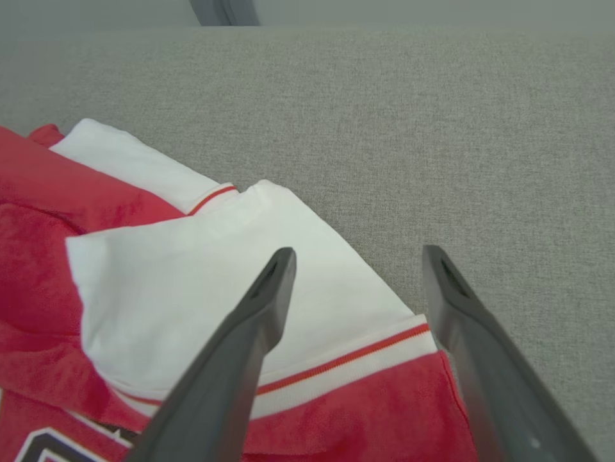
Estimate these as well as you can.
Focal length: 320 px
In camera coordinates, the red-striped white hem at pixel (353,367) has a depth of 13.9 centimetres.
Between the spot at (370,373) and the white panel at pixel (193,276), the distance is 9.3 centimetres.
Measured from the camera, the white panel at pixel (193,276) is 15.5 centimetres away.
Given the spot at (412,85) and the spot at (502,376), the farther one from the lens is the spot at (412,85).
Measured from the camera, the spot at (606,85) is 20.8 centimetres away.
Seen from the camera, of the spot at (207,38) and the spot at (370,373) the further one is the spot at (207,38).
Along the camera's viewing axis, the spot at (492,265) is 16.8 centimetres out.
